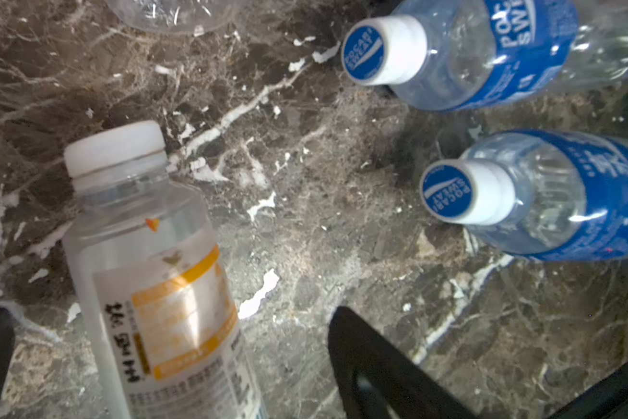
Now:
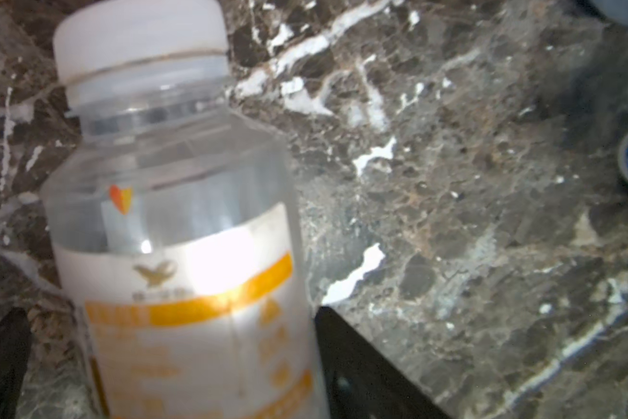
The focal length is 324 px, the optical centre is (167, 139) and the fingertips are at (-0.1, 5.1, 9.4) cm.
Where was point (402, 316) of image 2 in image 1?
[299, 323]
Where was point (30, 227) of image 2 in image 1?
[17, 281]
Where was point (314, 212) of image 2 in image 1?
[223, 250]
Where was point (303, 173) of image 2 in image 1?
[212, 223]
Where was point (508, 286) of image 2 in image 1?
[375, 292]
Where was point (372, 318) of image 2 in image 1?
[276, 327]
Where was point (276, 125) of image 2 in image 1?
[195, 187]
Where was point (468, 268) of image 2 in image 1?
[343, 282]
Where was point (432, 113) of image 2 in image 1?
[299, 172]
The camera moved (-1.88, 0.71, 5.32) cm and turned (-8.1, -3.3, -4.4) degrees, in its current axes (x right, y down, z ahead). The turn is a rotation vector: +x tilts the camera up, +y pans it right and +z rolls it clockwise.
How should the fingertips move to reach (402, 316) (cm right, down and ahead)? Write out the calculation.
Match in image 1: (299, 323)
Lens distortion: small
Without the rotation = (299, 323) rotated by (8.1, 3.3, 4.4) degrees = (299, 280)
Parallax in x = 299 - 402 = -103 px
Pixels from centre = 299 - 167 = 132 px
Depth = (focal length * move right - pixels from centre * move ahead) / parallax = (324 * (-1.88) - 132 * 5.32) / (-103) = (-609.12 - 702.24) / (-103) = -1311.36 / (-103) = 12.7 cm
Right of the camera ≈ 9.3 cm
Down from the camera ≈ 6.5 cm
From the fingertips = (right, down, depth) - fingertips = (9.3, 6.5, 12.7) - (-0.1, 5.1, 9.4) = (9.4, 1.4, 3.3) cm
Between the fingers? no
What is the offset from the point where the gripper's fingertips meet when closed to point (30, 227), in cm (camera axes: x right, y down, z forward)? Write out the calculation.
Match in image 1: (17, 281)
Lens distortion: small, but non-square pixels can throw off triangulation
Estimated depth ≈ 10.5 cm
Right of the camera ≈ -4.5 cm
Down from the camera ≈ 2.6 cm
From the fingertips = (right, down, depth) - fingertips = (-4.5, 2.6, 10.5) - (-0.1, 5.1, 9.4) = (-4.4, -2.5, 1.1) cm
Between the fingers? no
